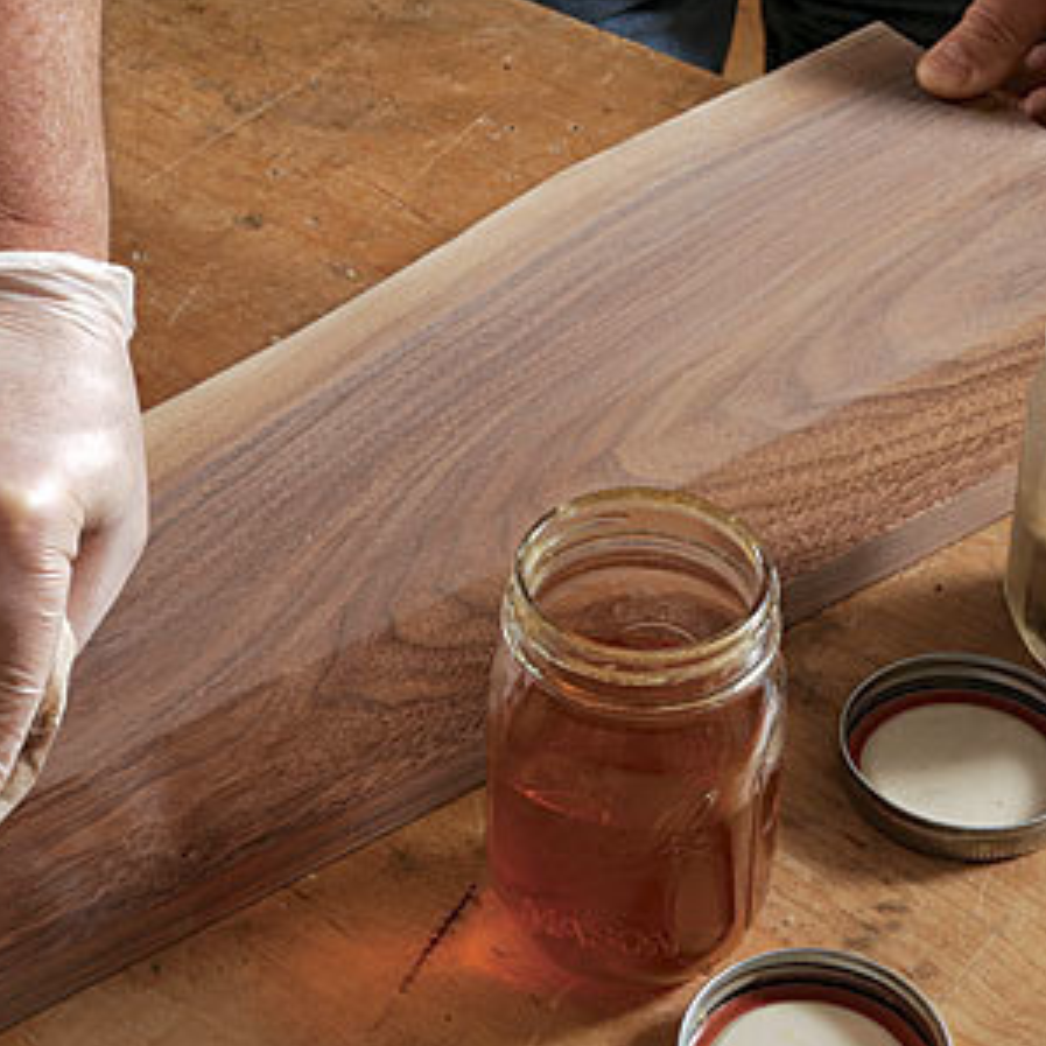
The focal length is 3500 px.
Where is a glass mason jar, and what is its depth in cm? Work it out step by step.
Location: (634, 736)
Endpoints: (624, 984), (645, 491)
Size in pixels = sqrt((645 - 624)^2 + (984 - 491)^2) = 493 px
True size: about 12.7 cm
Depth = focal length * true size / size in pixels = 3500 * 12.7 / 493 = 90.2 cm
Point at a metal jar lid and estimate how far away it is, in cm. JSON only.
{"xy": [816, 991], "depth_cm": 91.6}
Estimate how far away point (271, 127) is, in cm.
130.3
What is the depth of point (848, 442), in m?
1.06
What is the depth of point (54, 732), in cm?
97.9
